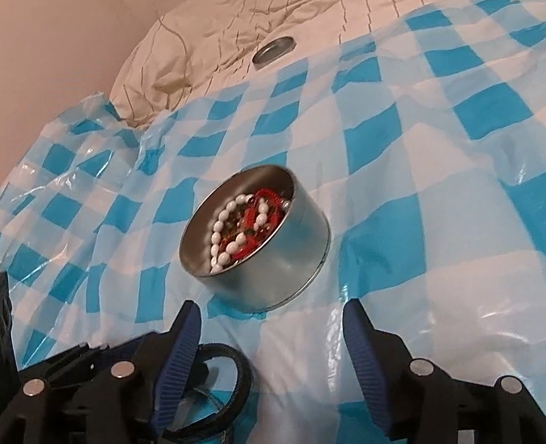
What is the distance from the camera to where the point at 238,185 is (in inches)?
10.01

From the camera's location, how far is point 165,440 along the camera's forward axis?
0.166 m

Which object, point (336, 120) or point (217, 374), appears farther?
point (336, 120)

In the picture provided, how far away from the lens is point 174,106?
743 millimetres

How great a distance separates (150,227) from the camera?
13.42 inches

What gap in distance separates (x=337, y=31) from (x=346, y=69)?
287 millimetres

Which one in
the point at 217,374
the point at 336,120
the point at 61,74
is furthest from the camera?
the point at 61,74

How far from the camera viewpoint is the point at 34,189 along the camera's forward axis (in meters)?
0.461

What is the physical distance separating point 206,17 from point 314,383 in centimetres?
99.2

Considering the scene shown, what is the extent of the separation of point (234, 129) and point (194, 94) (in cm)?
34.6

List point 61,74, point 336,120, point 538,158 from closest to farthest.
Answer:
point 538,158
point 336,120
point 61,74

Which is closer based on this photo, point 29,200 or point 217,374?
point 217,374

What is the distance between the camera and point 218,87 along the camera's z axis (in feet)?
2.087

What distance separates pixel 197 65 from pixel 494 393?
0.885m

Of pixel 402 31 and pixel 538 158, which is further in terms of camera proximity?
pixel 402 31

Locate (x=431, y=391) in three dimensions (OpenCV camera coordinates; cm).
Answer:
(4.0, 4.2, 6.4)

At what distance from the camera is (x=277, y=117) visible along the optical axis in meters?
0.369

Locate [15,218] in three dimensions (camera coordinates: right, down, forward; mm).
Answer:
(-426, -9, 397)

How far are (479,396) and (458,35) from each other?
1.241 ft

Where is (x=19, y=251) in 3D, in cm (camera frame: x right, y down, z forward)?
(-39.1, 4.3, 37.3)

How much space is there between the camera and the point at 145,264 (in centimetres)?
31.0

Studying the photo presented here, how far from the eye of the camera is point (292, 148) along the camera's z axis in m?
0.299

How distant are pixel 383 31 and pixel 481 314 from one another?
0.421 meters
